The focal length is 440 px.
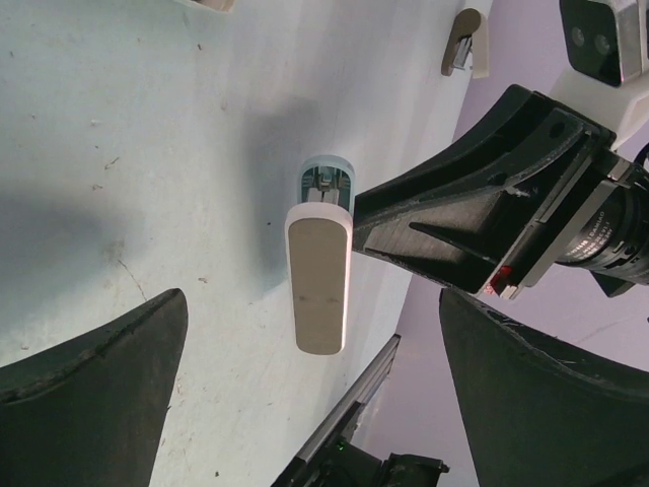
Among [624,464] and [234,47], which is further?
[234,47]

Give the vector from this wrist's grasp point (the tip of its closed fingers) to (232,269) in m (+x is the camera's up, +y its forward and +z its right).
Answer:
(0.005, 0.068, -0.042)

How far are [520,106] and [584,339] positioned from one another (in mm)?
595

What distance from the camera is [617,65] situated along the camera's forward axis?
7.87 inches

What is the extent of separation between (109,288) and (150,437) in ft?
0.184

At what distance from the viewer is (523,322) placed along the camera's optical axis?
2.349 feet

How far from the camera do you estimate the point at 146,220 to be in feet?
0.506

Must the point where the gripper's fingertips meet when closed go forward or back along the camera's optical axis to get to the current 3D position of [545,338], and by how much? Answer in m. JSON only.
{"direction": "back", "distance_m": 0.051}

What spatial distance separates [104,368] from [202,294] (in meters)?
0.110

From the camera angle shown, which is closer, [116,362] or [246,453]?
[116,362]

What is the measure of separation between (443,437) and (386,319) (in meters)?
0.323

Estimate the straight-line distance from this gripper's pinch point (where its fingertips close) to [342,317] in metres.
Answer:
0.075

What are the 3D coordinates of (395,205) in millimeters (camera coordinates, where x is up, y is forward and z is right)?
(19, 219, 36)

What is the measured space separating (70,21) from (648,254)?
0.286m

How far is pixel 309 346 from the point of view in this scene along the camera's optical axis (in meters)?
0.234

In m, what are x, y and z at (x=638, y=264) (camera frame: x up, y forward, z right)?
(-0.012, 0.247, 0.177)

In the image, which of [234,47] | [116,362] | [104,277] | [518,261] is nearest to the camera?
[116,362]

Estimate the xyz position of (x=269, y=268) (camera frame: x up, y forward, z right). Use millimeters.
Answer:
(-14, 253, -32)

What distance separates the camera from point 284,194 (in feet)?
0.791

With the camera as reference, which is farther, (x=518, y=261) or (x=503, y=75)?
(x=503, y=75)

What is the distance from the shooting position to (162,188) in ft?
0.512

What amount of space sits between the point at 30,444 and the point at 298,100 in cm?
19.0

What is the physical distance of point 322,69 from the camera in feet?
0.773

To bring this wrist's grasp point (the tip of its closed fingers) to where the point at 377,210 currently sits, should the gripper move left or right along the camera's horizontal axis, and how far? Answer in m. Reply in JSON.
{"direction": "right", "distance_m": 0.031}

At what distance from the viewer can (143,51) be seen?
0.130m

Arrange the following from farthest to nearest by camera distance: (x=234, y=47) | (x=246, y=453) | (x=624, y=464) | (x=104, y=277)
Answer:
(x=246, y=453) > (x=234, y=47) > (x=104, y=277) > (x=624, y=464)

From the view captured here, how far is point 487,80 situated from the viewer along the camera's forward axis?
0.669m
